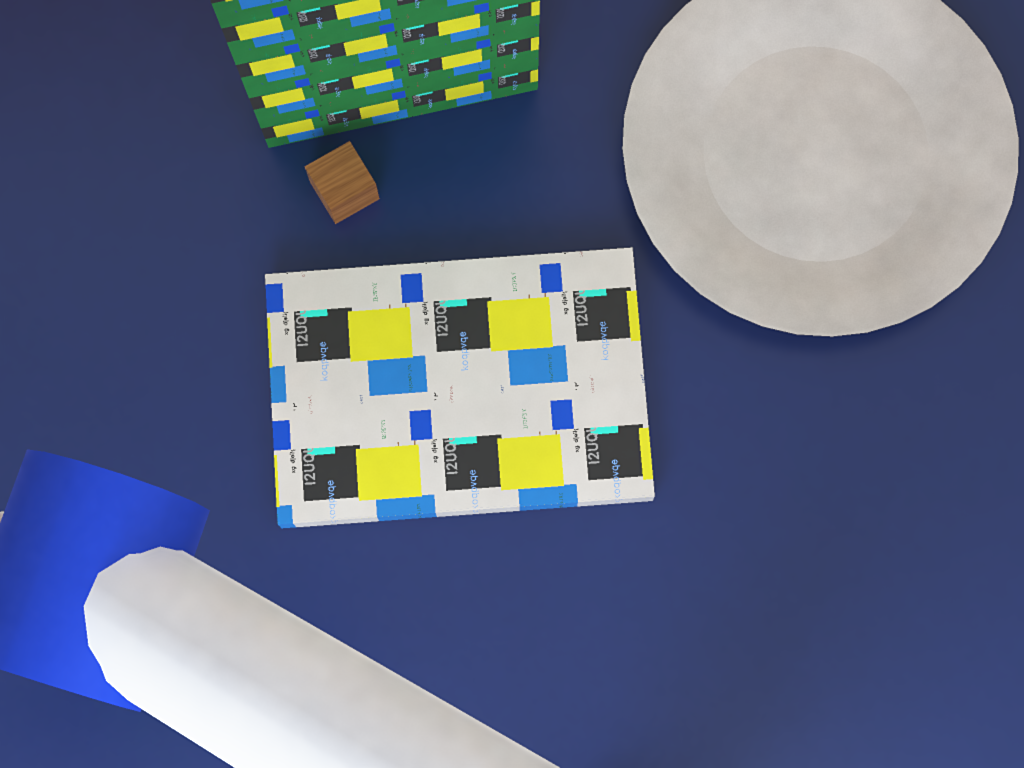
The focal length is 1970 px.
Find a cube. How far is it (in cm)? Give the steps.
Pixel: (342, 182)
Edge pixels: (326, 154), (358, 210)
Apparent size = √((358 - 326)² + (210 - 154)²) = 64 px
Real size ≈ 4.4 cm
Distance from the camera = focal length × real size / apparent size = 1970 × 4.4 / 64 = 135.4 cm
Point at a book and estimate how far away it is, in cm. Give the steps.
Pixel: (457, 388)
Edge pixels: (271, 401), (643, 374)
Apparent size = √((643 - 271)² + (401 - 374)²) = 373 px
Real size ≈ 24.5 cm
Distance from the camera = focal length × real size / apparent size = 1970 × 24.5 / 373 = 129.4 cm
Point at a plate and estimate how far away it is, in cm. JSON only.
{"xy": [821, 157], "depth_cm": 134.0}
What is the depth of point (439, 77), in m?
1.29
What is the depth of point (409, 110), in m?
1.34
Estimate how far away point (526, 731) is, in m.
1.27
